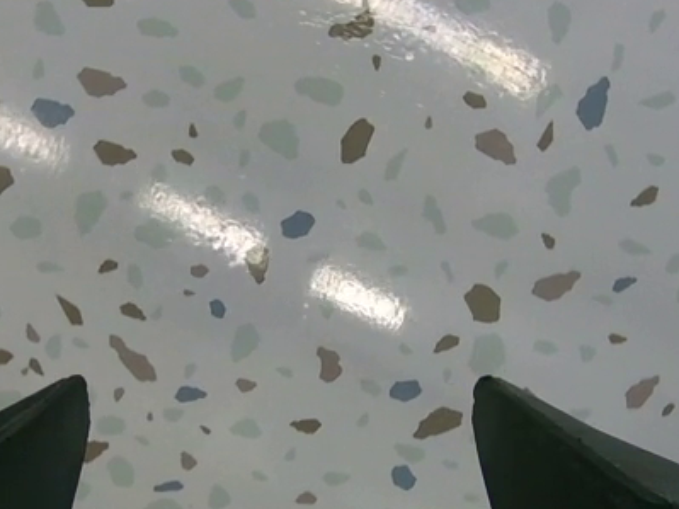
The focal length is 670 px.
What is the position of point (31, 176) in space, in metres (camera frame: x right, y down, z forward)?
(-0.142, -0.036, 0.302)

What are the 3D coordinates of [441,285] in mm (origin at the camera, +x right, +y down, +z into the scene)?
(48, 15, 322)

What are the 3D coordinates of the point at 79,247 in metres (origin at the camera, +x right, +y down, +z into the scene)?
(-0.124, -0.003, 0.311)

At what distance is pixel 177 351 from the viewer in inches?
12.86

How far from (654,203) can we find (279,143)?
17.1 cm

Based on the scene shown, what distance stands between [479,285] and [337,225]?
0.239 feet

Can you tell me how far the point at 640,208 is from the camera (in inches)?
12.43

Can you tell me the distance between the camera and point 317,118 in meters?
0.300

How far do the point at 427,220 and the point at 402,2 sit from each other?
93mm

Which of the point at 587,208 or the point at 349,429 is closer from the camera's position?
the point at 587,208

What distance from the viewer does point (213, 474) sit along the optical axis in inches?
13.62

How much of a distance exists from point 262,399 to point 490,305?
0.122 metres

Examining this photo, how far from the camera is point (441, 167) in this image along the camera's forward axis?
0.308 metres

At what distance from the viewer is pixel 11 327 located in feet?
1.051

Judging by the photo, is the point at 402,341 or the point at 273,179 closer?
the point at 273,179

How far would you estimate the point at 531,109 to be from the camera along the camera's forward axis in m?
0.303

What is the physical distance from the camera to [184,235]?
12.28 inches

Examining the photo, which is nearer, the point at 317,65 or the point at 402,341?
the point at 317,65

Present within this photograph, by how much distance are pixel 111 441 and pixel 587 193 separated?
0.265 metres

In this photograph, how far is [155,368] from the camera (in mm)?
329
